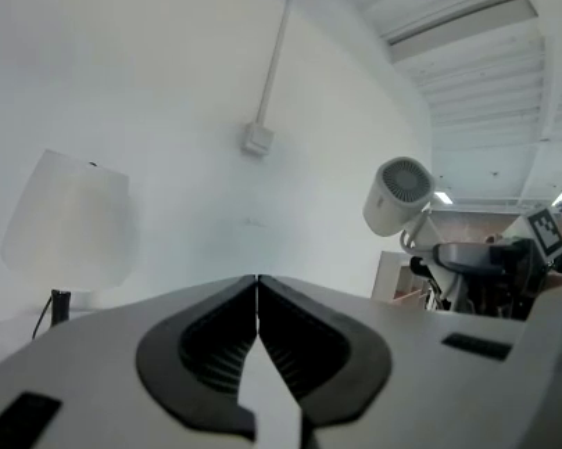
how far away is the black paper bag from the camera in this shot I can't find the black paper bag in this picture.
Give a pixel on the hair dryer, and its distance along the optical axis in mm. <400, 196>, 231 millimeters
